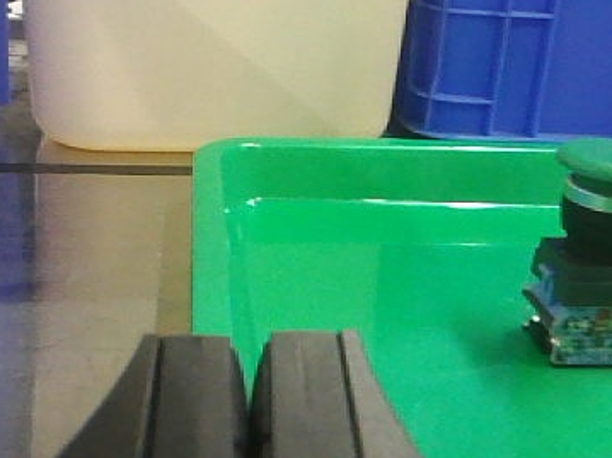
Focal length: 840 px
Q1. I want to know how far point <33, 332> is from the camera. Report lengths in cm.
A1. 29.9 cm.

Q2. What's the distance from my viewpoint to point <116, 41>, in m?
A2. 0.445 m.

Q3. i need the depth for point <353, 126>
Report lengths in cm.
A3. 49.5 cm.

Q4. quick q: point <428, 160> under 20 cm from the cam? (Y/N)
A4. N.

